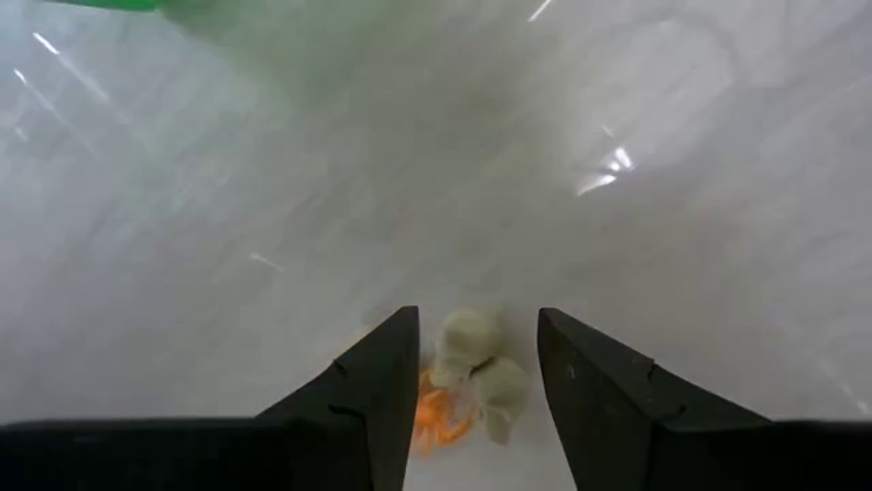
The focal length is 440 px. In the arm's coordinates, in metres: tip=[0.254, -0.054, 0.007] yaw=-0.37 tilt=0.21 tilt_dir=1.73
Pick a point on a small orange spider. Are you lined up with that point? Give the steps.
Small orange spider: at (433, 411)
Spot straight below the gripper: (481, 310)
Offset right in the image ≈ -0.013 m
Offset up in the image ≈ -0.032 m
Image right, in the arm's axes = (cos(yaw), sin(yaw)) = (cos(-0.37), sin(-0.37)) = (0.932, -0.362)
Image up, in the arm's axes = (-sin(yaw), cos(yaw)) = (0.362, 0.932)
Move = offset right · image right + offset up · image up = -0.013 · (0.932, -0.362) + (-0.032) · (0.362, 0.932) = (-0.024, -0.025) m
Target = tip + move = (0.254, -0.054) + (-0.024, -0.025) = (0.230, -0.079) m
Distance to move = √((-0.024)² + (-0.025)²) = 0.035 m
Lined up (within 0.02 m)? 0.035 ≥ 0.02, so no
